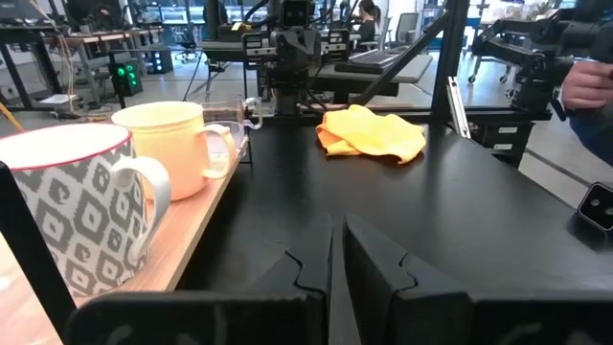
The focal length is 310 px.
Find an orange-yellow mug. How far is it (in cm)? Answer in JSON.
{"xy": [165, 124], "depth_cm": 27.1}
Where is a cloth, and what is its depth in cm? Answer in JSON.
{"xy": [356, 132], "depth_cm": 57.9}
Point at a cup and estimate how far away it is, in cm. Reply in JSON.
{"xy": [73, 163], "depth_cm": 15.3}
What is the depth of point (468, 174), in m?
0.489
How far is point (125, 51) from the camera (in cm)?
443.7
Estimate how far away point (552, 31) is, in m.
0.651
